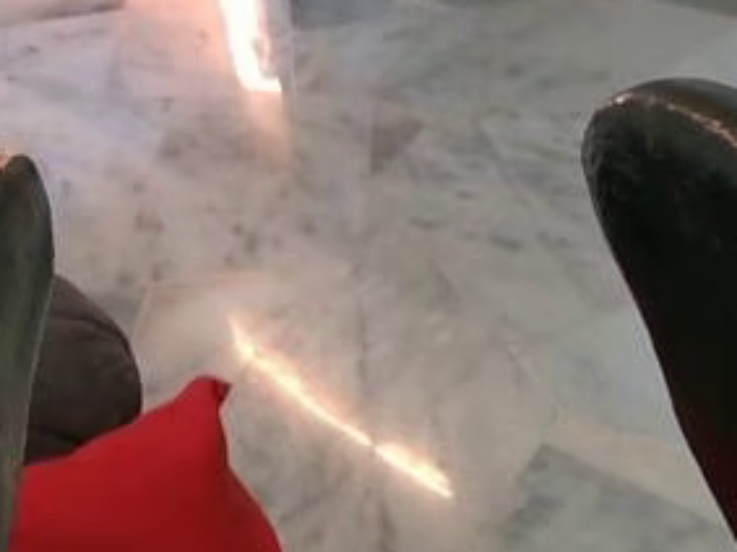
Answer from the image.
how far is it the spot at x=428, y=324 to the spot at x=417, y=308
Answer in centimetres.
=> 2.6
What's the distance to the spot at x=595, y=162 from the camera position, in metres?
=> 0.106
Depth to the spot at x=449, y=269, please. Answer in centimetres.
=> 118.6
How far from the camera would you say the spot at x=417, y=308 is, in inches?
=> 45.1
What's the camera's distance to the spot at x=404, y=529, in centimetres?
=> 95.3
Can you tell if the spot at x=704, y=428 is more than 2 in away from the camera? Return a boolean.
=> true
